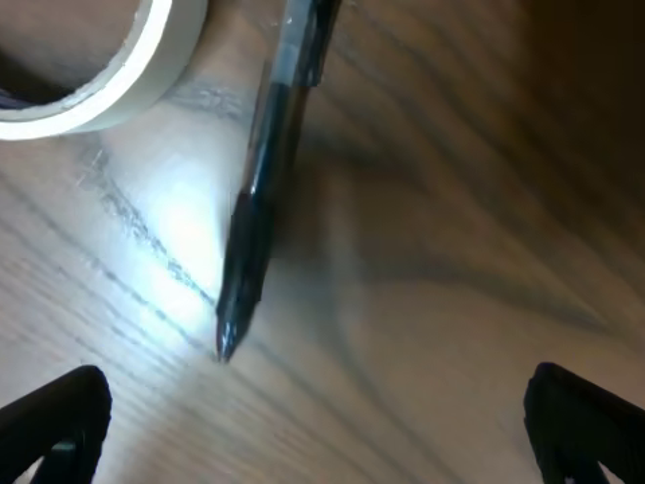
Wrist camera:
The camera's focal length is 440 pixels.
Prompt: Given the white tape roll located at (49, 81) and point (117, 90), return the one closer to the camera.
[1] point (117, 90) [2] the white tape roll located at (49, 81)
Response: 1

Prompt: Report the depth value at the dark pen located at (265, 175).
[1] 12.8 cm [2] 6.0 cm
Response: 1

Prompt: Please determine whether point (186, 249) is closer to the camera than point (586, 453).
[1] No [2] Yes
Response: 1

Prompt: Can you estimate how far the white tape roll located at (49, 81) is from the dark pen located at (265, 175)?
[1] 3.4 cm [2] 13.5 cm [3] 6.8 cm [4] 27.0 cm
Response: 3

Prompt: What's the depth to point (304, 57)?
[1] 6.2 cm [2] 22.5 cm [3] 11.8 cm [4] 3.3 cm
Response: 3

Prompt: the depth at point (476, 144)?
[1] 24.3 cm [2] 3.3 cm [3] 12.5 cm [4] 6.4 cm
Response: 3

